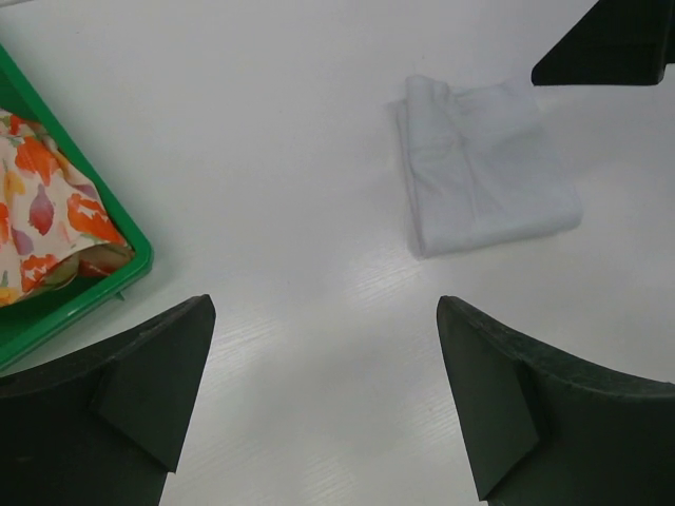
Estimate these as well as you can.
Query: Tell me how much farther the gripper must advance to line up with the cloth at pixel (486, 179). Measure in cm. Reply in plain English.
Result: The approach depth from the fingertips to the cloth at pixel (486, 179) is about 26.8 cm.
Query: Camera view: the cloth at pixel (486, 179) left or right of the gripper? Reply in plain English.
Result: To grasp the cloth at pixel (486, 179), the jaws have to slide right.
